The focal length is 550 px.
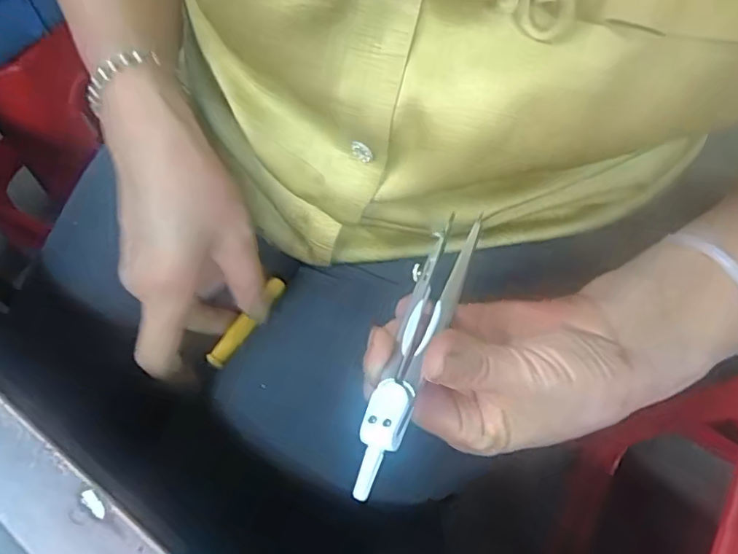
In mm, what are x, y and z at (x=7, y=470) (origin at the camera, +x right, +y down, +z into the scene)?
(-133, 71, 196)

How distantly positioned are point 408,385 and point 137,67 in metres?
0.207

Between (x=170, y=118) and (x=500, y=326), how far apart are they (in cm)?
19.5

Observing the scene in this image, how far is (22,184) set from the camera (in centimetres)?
97.3

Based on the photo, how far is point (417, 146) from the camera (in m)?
0.250

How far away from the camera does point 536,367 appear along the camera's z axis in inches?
8.90

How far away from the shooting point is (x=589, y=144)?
0.758 ft

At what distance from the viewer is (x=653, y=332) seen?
0.249 meters

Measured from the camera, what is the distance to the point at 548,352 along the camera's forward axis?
0.759 feet

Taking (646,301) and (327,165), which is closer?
(646,301)

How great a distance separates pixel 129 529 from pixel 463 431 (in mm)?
139

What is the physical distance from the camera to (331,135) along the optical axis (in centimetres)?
27.9

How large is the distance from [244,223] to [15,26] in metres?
0.426

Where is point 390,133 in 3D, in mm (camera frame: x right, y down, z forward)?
(10, -66, 252)

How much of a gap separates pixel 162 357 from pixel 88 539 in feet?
0.354

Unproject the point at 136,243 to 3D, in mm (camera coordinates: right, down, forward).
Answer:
(-120, -17, 276)

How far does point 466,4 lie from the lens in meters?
0.220

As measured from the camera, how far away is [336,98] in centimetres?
24.8

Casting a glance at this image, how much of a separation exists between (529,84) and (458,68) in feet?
0.101

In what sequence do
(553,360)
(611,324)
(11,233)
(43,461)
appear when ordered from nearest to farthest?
(43,461) → (553,360) → (611,324) → (11,233)

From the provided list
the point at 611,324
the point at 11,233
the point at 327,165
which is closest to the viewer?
the point at 611,324

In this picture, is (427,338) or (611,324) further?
(611,324)

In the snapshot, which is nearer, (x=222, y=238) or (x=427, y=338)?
(x=427, y=338)
